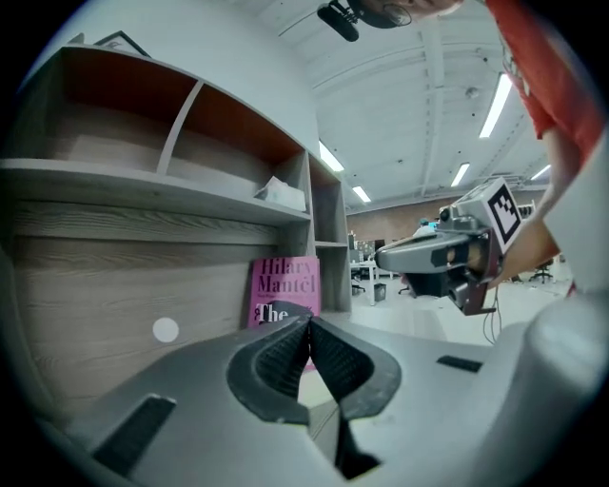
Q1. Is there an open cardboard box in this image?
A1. no

Q2. What distance is the pink book from the camera at?
A2. Maybe 0.31 m.

